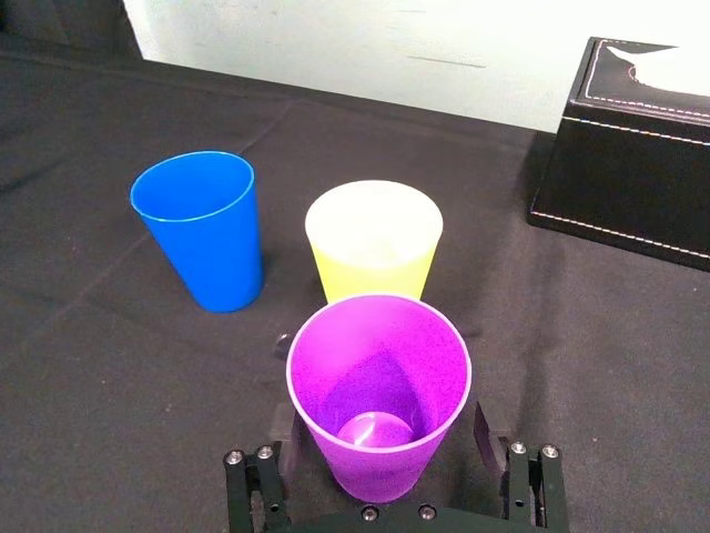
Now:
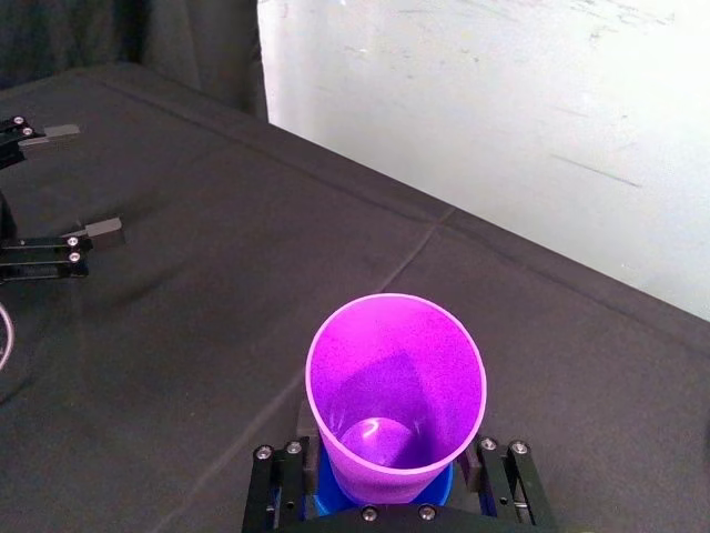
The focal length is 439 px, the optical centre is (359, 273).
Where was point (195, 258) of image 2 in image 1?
[71, 154]
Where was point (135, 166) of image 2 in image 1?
[5, 102]
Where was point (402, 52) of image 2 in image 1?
out of view
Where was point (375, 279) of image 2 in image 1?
[239, 142]
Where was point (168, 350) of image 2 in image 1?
[49, 215]
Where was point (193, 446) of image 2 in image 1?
[77, 267]
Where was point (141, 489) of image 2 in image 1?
[30, 300]
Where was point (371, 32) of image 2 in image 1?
out of view
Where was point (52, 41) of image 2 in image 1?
out of view
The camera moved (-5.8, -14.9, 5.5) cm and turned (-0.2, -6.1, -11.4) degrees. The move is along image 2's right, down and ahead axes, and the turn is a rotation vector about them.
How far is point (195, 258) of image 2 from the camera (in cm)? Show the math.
Same point in image 1: (71, 154)
Lens distortion: small
Corrected for the turn = (71, 154) rotated by (0.2, 6.1, 11.4) degrees = (160, 112)
Shift in y = 112 − 258 = -146 px
Pixels from centre = 112 − 273 = -161 px
Depth = (focal length × move down − pixels from centre × move ahead) / shift = (439 × (-14.9) − (-161) × 5.5) / (-146) = (-6541.1 − (-885.5)) / (-146) = -5655.6 / (-146) = 38.7 cm
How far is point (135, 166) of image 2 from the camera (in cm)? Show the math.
Same point in image 1: (5, 102)
Lens distortion: small
Corrected for the turn = (5, 102) rotated by (0.2, 6.1, 11.4) degrees = (112, 55)
Shift in y = 55 − 166 = -111 px
Pixels from centre = 55 − 273 = -218 px
Depth = (focal length × move down − pixels from centre × move ahead) / shift = (439 × (-14.9) − (-218) × 5.5) / (-111) = (-6541.1 − (-1199)) / (-111) = -5342.1 / (-111) = 48.1 cm
